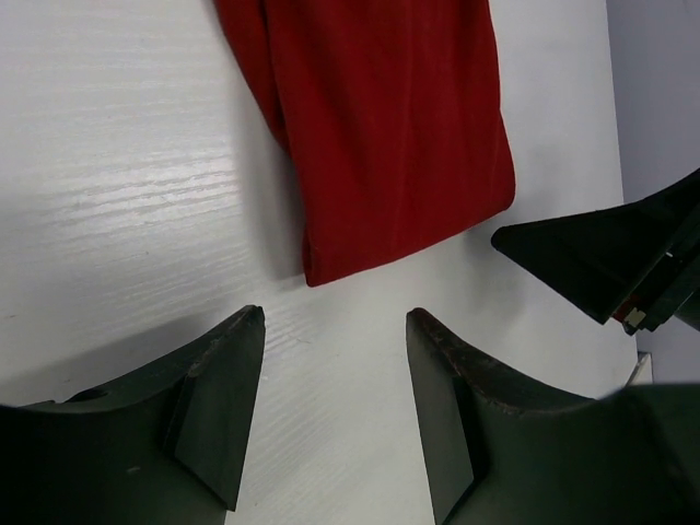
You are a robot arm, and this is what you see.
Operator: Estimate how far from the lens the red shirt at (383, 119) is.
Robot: In camera coordinates, the red shirt at (383, 119) has a depth of 194 millimeters.
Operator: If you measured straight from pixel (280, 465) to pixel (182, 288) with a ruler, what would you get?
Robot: The straight-line distance between pixel (280, 465) and pixel (182, 288) is 88 millimeters.
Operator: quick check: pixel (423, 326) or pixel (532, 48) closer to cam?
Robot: In the comparison between pixel (423, 326) and pixel (532, 48), the closer to the camera is pixel (423, 326).
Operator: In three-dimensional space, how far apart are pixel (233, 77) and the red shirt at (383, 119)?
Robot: The vector from pixel (233, 77) to the red shirt at (383, 119) has a length of 67 millimeters.
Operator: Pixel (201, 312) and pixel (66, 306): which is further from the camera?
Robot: Of pixel (201, 312) and pixel (66, 306), the one farther from the camera is pixel (201, 312).
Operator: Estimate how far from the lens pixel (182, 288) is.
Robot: Measured from the camera, pixel (182, 288) is 152 millimeters away.
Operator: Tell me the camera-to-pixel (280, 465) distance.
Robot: The distance between the lens and pixel (280, 465) is 181 millimeters.
